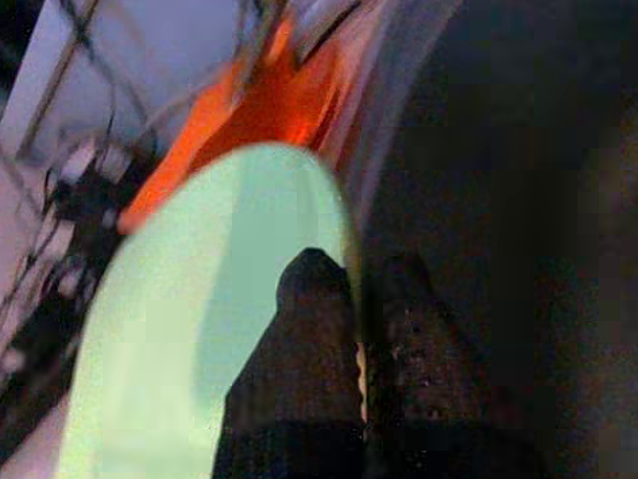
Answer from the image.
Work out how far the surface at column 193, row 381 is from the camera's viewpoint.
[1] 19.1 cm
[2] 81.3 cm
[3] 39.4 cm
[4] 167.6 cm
1
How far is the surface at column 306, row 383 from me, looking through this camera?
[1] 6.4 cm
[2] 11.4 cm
1
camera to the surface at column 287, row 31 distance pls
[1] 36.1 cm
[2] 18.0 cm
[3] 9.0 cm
1
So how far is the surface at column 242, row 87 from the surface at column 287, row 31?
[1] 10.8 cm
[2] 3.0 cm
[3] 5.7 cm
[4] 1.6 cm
3
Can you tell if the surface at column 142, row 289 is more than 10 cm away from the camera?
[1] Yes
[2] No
1
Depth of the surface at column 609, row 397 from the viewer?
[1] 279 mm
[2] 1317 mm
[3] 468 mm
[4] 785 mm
1
